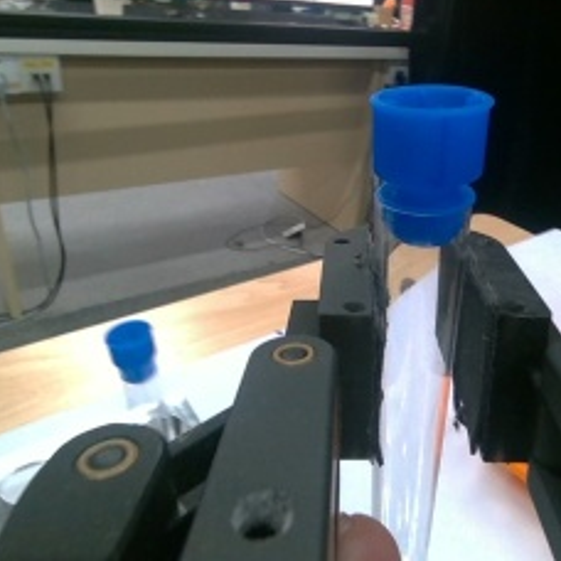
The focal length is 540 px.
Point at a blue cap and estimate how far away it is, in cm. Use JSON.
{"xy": [429, 156], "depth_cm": 7.5}
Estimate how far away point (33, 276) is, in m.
1.600
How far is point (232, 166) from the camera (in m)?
1.668
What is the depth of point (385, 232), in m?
0.084
